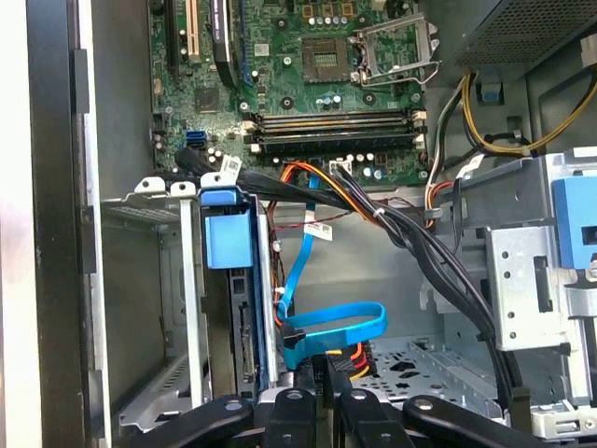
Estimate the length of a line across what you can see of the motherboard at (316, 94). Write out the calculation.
True size ≈ 24.3 cm
Edge pixels: (153, 94), (423, 94)
Size in pixels = 423 − 153 = 270 px
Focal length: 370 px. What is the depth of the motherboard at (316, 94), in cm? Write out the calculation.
Depth = focal length × true size ÷ size in pixels = 370 × 24.3 ÷ 270 = 33.3 cm
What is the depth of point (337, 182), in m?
0.279
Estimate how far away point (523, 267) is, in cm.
18.6
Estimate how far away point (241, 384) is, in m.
0.186
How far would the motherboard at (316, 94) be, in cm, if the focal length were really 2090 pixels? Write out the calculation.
Depth = focal length × true size ÷ size in pixels = 2090 × 24.3 ÷ 270 = 188.1 cm
